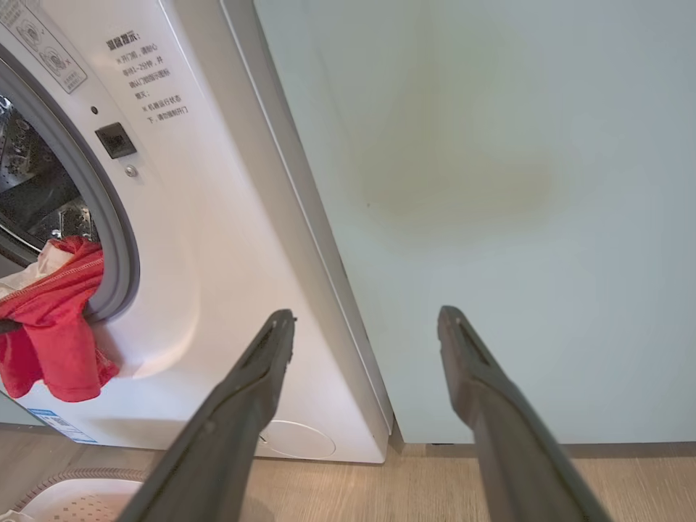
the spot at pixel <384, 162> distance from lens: 21.9cm
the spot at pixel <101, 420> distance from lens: 55.2cm
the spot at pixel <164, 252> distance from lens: 31.7cm
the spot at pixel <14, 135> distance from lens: 55.3cm
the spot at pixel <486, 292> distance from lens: 26.7cm
